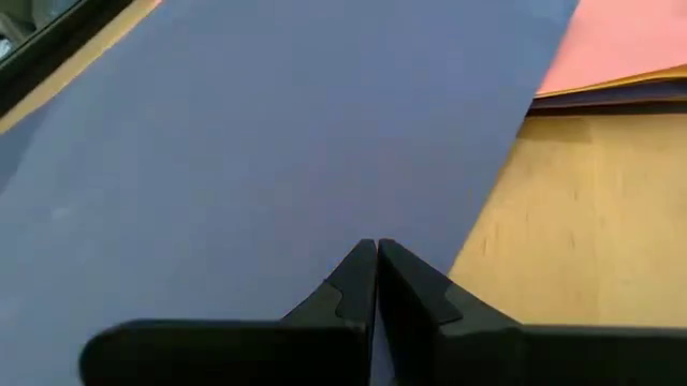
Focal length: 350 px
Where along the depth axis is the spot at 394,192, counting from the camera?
121 mm
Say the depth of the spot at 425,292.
69 mm
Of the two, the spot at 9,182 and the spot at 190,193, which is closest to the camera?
The spot at 190,193
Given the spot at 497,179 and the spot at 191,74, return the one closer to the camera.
The spot at 497,179
